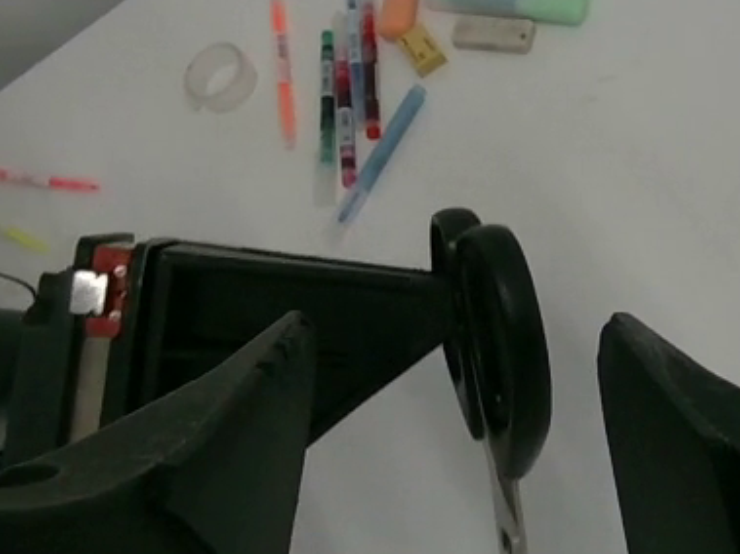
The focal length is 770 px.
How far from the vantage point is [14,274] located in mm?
608

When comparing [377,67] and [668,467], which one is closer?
[668,467]

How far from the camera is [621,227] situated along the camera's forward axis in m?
0.424

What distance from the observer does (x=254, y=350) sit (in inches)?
5.02

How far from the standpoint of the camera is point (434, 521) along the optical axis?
0.416m

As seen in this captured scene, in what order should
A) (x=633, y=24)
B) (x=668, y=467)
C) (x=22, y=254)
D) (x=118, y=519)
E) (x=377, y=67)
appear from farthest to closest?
(x=22, y=254), (x=377, y=67), (x=633, y=24), (x=668, y=467), (x=118, y=519)

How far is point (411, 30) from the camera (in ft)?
1.705

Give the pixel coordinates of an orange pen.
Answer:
[282,63]

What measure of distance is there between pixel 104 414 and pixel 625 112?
367 mm

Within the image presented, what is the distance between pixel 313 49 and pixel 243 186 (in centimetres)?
11.4

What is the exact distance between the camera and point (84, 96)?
646 mm

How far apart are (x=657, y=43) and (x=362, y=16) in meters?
0.213

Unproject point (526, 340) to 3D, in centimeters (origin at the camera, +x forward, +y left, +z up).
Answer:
(15.4, -3.2, -1.3)

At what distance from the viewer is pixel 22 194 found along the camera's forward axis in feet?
2.084

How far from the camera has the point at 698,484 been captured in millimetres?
90

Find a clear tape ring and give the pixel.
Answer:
[219, 77]

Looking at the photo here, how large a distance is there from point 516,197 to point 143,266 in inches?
12.50

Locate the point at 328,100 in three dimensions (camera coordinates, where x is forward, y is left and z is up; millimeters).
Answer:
(535, 28, 124)

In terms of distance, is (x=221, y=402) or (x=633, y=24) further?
(x=633, y=24)
